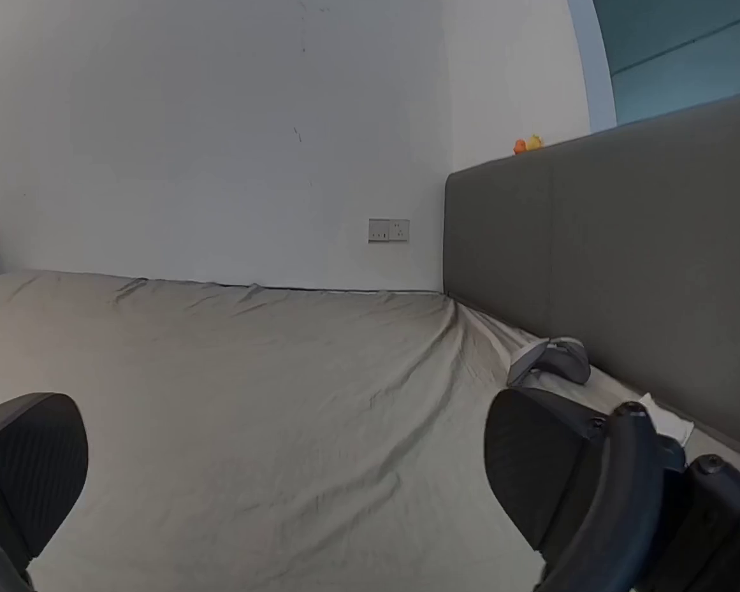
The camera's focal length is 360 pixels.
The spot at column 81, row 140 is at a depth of 112.2 centimetres.
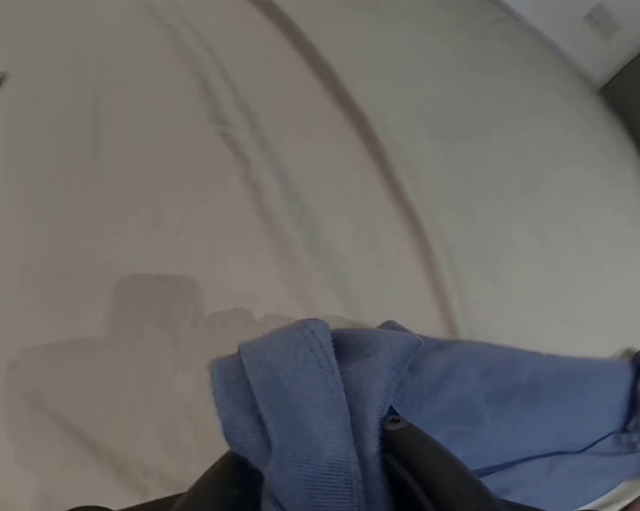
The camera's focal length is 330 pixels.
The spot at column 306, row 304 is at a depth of 20.4 centimetres.
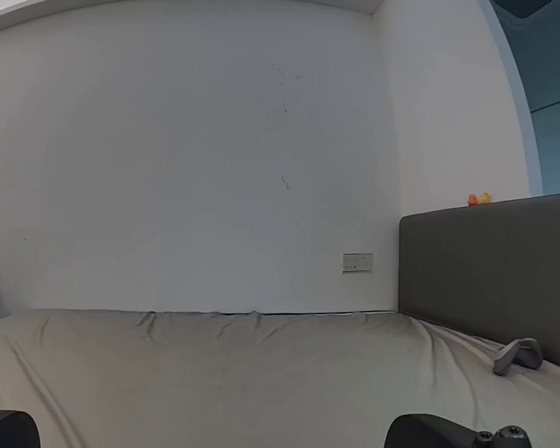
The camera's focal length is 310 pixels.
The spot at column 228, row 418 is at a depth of 50.5 centimetres.
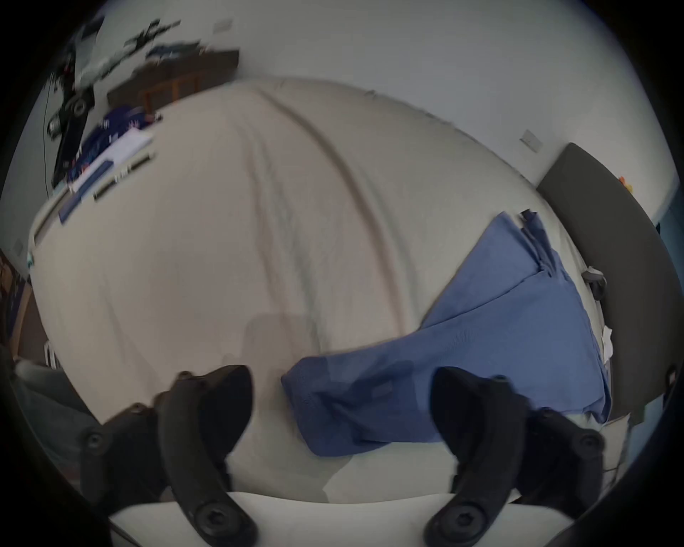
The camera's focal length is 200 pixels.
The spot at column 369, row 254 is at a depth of 17.8 centimetres.
